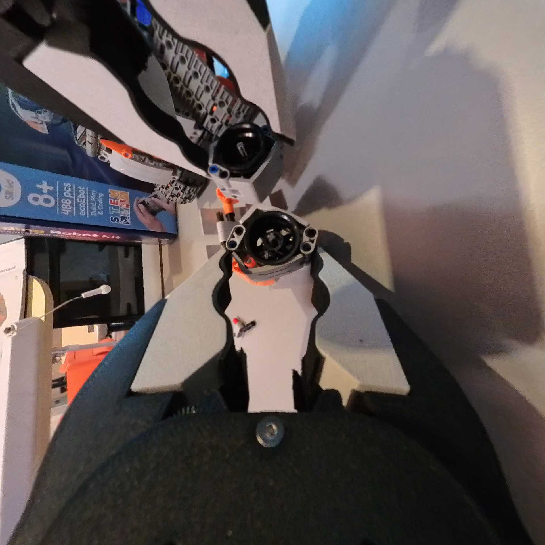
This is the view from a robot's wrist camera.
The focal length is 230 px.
Please tell me whether the spot at (190, 108) or the spot at (536, 255) is farther from the camera.
A) the spot at (190, 108)
B) the spot at (536, 255)
=> A
Please tell me whether the spot at (318, 25) or the spot at (521, 24) is farther from the camera.
A) the spot at (318, 25)
B) the spot at (521, 24)
=> A
Please tell me whether the spot at (138, 311) or the spot at (139, 36) is farther from the camera.
A) the spot at (138, 311)
B) the spot at (139, 36)
=> A
What is the distance between the camera and the spot at (515, 475)?
A) 2.4 inches
B) 3.3 inches
C) 4.7 inches
D) 1.7 inches
=> B
